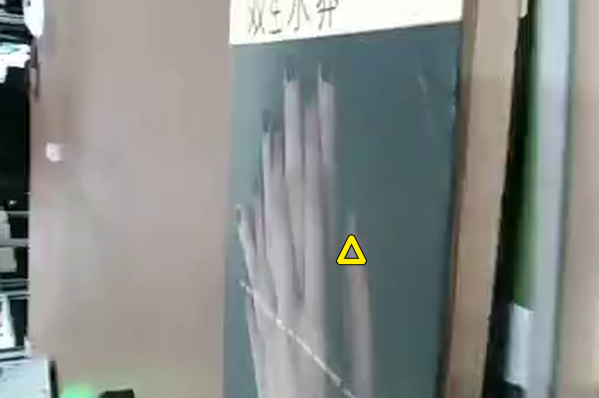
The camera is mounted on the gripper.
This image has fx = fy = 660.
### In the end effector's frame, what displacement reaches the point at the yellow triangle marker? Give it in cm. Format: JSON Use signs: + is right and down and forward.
{"right_cm": 0.8, "down_cm": -3.0, "forward_cm": 2.2}

